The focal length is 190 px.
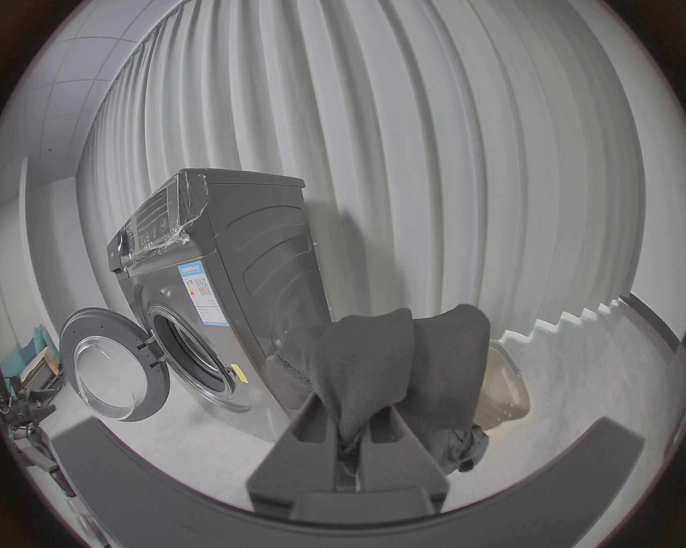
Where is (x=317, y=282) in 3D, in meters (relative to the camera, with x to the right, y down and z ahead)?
(-0.083, 0.029, 0.591)

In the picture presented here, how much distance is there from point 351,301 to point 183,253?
28.15 inches

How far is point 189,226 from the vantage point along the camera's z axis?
7.68 inches

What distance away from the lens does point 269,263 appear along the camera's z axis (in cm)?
36.1

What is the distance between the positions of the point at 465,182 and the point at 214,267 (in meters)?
0.77

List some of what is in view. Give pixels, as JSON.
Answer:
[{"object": "black garment", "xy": [401, 364]}]

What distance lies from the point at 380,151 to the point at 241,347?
749 mm

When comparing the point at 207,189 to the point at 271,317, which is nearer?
the point at 207,189

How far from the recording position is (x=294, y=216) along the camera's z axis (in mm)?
481

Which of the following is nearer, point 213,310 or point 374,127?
point 213,310

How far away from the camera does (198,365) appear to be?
1.642ft

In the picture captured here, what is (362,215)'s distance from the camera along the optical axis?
0.65 meters

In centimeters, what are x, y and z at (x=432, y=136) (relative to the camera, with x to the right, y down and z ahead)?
(31.9, -49.1, 53.0)

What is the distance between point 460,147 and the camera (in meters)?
0.51

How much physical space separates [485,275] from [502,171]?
1.458 ft

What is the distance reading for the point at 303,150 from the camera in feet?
1.98

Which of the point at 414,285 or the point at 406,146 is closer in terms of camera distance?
the point at 406,146

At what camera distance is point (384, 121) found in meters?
0.56
